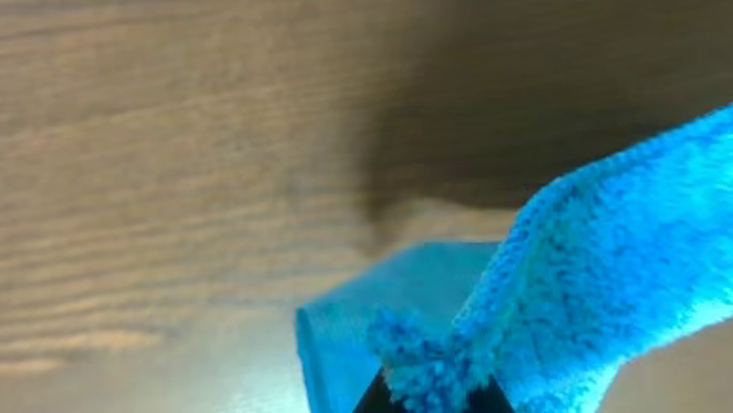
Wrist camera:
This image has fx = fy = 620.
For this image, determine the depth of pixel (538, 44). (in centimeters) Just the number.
37.9
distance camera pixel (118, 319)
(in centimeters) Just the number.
39.7
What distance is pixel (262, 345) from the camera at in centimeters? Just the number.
39.3
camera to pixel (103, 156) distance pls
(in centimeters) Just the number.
39.4
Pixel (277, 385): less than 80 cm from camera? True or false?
true
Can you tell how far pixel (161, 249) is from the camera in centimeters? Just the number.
39.4
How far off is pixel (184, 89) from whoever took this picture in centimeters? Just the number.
39.1
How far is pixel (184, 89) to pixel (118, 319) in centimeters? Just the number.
14.6
